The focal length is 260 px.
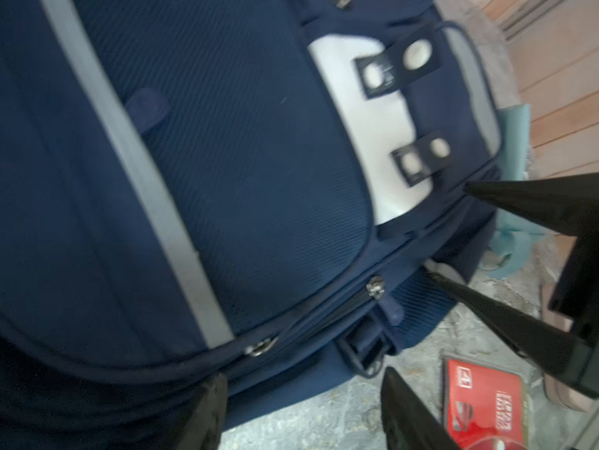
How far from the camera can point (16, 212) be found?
84 mm

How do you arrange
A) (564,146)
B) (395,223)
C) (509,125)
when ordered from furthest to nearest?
(564,146)
(509,125)
(395,223)

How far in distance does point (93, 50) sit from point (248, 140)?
2.48 inches

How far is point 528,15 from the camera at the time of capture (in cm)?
56.6

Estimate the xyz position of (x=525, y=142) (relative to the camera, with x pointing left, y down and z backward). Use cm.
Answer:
(-29.3, -10.0, -33.5)

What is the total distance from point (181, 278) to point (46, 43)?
9.0cm

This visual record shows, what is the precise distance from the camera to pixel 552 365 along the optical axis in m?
0.121

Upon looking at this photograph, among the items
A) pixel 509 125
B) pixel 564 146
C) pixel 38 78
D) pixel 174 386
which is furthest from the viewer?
pixel 564 146

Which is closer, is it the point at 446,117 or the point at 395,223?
the point at 395,223

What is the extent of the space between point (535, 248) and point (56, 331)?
0.598 m

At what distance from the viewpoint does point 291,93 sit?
0.465ft

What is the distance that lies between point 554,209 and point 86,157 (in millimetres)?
225

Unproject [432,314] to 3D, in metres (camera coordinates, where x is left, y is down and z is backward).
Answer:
(-0.102, 0.064, -0.195)

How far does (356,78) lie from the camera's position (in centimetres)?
17.4

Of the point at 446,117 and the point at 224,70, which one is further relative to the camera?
the point at 446,117

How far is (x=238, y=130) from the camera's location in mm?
126

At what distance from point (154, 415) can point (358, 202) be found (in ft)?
0.455

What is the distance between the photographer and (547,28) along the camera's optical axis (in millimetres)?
559

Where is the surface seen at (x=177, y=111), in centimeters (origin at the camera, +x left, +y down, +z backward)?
(5.2, -4.5, -11.3)

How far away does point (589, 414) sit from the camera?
0.412 metres

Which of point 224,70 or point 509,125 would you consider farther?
point 509,125

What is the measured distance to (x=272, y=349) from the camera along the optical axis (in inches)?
5.12
